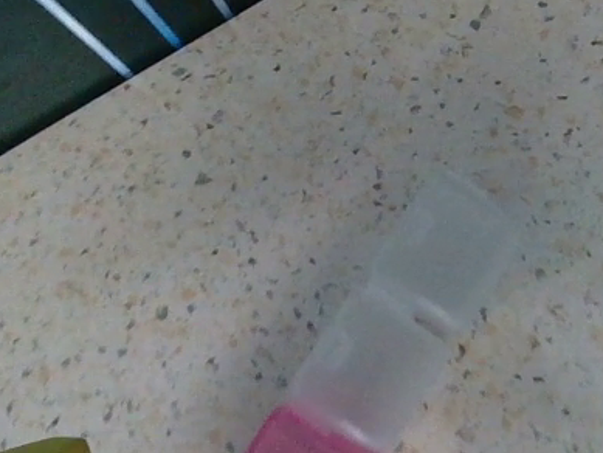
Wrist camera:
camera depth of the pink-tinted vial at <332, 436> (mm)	116
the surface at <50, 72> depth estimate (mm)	185
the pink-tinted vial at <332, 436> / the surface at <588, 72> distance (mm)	115
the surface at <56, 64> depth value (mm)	184
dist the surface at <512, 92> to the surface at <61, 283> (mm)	140
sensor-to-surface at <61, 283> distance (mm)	186
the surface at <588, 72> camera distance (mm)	155
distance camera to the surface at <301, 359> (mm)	159
